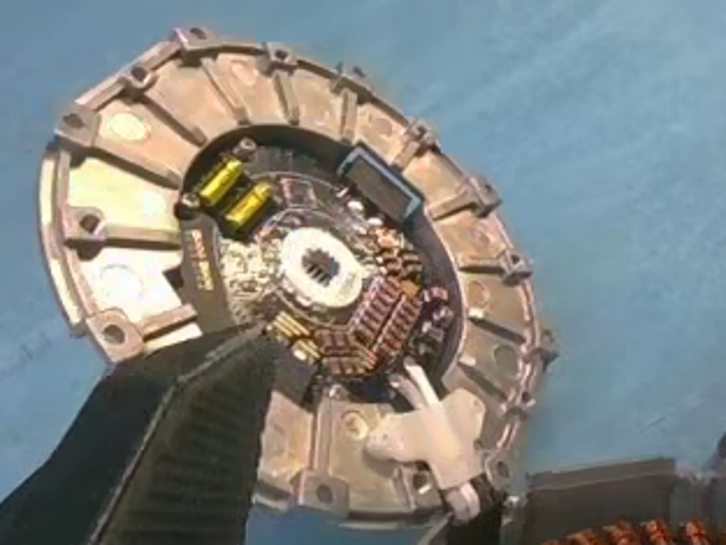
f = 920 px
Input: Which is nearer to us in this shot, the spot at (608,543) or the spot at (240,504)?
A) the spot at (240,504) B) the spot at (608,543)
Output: A) the spot at (240,504)
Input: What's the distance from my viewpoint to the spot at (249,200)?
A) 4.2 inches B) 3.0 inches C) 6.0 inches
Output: C) 6.0 inches
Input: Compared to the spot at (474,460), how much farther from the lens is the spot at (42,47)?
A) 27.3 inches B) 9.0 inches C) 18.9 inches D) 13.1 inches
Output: B) 9.0 inches
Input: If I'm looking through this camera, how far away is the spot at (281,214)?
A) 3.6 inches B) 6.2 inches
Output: B) 6.2 inches
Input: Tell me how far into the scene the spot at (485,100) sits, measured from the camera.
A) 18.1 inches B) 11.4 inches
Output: B) 11.4 inches
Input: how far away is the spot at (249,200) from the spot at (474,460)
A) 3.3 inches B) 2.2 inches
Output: B) 2.2 inches
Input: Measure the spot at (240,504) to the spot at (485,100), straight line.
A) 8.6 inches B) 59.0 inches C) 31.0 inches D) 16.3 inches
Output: A) 8.6 inches
